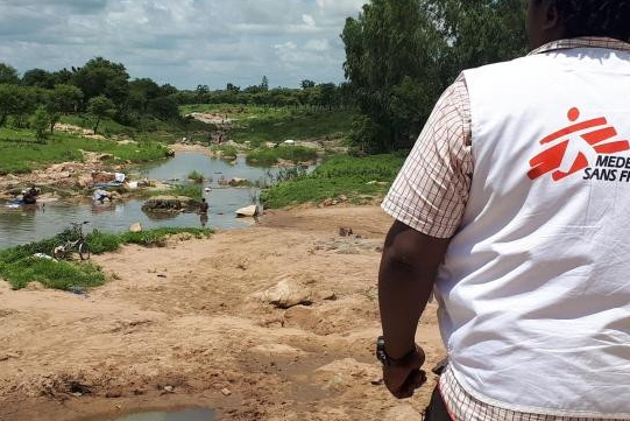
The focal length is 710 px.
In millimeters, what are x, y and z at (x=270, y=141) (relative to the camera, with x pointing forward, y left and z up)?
(60745, 3818, 5922)

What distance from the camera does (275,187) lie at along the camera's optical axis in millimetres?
28921

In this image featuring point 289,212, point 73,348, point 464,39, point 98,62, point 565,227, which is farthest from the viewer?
point 98,62

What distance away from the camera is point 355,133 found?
133 ft

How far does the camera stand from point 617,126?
145 centimetres

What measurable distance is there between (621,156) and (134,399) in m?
7.03

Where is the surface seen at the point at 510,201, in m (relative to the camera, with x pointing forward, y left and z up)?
(1.47, -0.40, 0.02)

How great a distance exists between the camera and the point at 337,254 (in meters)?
14.0

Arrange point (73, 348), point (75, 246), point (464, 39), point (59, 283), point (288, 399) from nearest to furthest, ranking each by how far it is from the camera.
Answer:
point (288, 399) < point (73, 348) < point (59, 283) < point (75, 246) < point (464, 39)

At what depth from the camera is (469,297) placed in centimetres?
151

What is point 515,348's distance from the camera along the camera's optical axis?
145cm

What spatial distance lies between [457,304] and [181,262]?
44.8ft

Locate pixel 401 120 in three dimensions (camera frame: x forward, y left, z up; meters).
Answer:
(38.55, -4.68, 4.88)

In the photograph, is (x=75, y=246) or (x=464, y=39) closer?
(x=75, y=246)

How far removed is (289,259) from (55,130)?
41399 millimetres

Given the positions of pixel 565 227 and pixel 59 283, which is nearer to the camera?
pixel 565 227

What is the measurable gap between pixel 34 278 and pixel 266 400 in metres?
6.26

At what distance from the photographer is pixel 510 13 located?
3484cm

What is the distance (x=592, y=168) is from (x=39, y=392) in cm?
741

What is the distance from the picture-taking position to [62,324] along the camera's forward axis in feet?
31.7

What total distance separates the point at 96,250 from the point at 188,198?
11403 millimetres

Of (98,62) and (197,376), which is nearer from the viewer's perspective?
(197,376)

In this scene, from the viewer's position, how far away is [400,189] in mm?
1581
